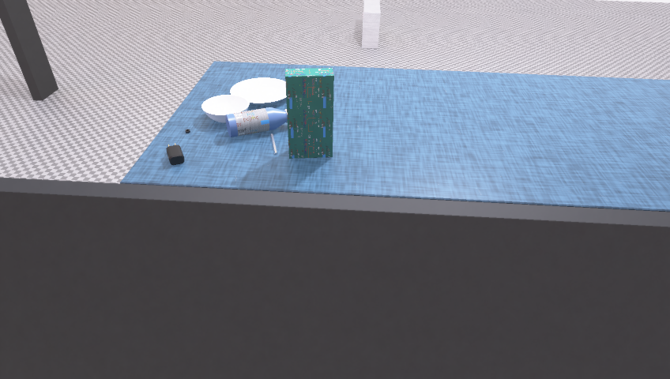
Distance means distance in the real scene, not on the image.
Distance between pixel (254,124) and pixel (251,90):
243 mm
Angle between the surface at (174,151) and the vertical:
89°
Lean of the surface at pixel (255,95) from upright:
90°
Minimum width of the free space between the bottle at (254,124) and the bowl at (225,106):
9 mm
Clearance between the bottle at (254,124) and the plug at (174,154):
106 mm
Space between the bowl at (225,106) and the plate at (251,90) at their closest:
13 mm
